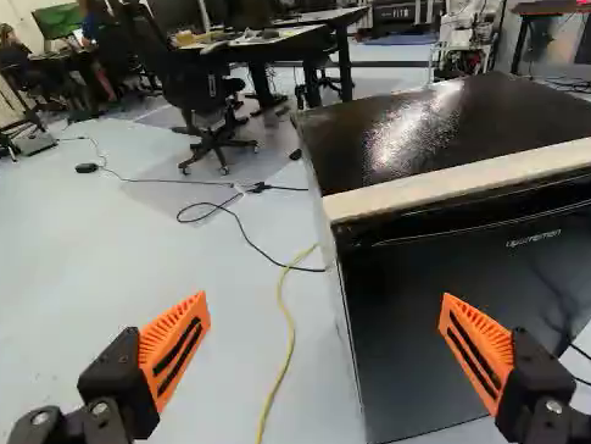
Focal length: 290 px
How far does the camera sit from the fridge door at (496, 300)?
0.38 meters
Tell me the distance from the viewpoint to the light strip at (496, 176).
0.31 meters
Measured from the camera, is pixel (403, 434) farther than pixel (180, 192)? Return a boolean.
False
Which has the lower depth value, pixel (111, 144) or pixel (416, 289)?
Pixel (416, 289)
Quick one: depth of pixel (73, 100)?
4.67 meters
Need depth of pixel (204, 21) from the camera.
2.22 meters
